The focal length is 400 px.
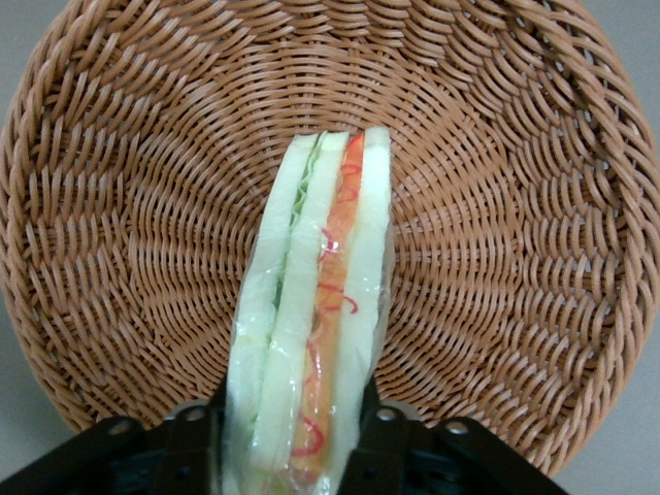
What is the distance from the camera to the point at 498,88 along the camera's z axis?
17.6 centimetres

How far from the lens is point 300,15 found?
0.606ft

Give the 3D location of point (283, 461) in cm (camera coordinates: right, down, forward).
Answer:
(-1.4, 5.9, 11.3)

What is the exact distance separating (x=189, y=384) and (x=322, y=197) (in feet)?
0.506

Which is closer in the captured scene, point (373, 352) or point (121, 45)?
point (373, 352)

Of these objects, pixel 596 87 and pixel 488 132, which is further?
pixel 488 132

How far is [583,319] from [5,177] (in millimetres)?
268

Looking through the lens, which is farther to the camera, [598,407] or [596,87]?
[598,407]

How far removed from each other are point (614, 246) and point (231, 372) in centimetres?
15.7

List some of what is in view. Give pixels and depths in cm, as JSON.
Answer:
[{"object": "woven basket floor", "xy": [495, 206], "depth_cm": 20.0}, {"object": "sandwich", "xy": [321, 279], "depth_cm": 13.5}]

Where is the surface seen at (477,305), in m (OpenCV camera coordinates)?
(0.075, 0.027, 0.207)

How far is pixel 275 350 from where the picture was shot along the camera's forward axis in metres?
0.124

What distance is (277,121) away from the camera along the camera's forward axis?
0.203 meters

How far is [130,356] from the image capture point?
22.5 cm

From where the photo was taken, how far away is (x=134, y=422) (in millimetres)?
113

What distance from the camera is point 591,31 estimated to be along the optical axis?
144 mm

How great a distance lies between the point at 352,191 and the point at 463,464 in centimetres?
9.7

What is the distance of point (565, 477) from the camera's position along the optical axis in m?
0.242
